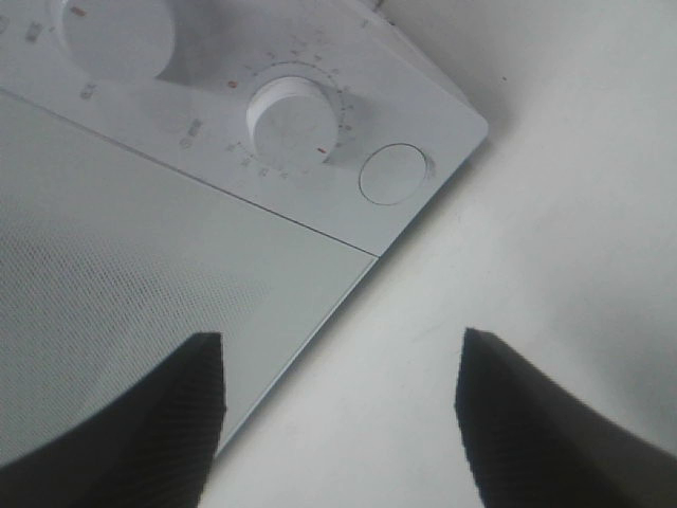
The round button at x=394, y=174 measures 35 mm across.
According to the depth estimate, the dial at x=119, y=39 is 183 mm from the camera.
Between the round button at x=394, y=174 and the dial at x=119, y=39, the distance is 135 mm.
